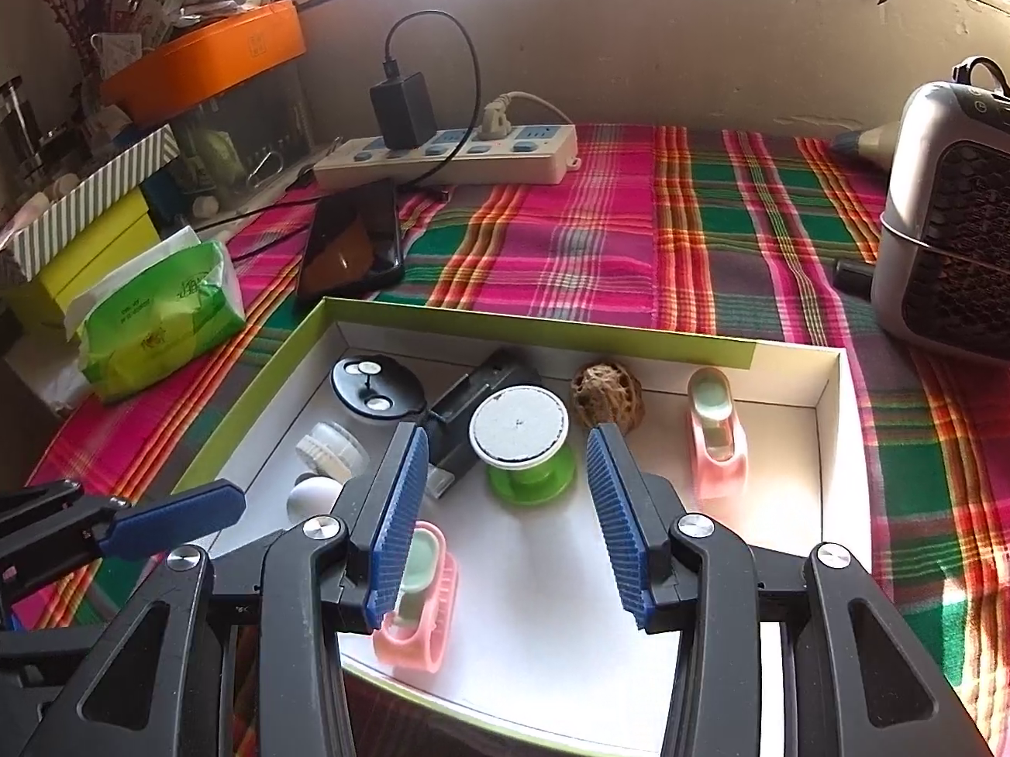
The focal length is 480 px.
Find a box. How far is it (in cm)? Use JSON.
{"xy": [546, 662], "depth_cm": 12.2}
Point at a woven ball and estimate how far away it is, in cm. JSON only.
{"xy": [607, 392], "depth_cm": 16.8}
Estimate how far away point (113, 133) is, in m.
0.405
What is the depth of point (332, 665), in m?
0.052
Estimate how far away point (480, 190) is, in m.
0.375
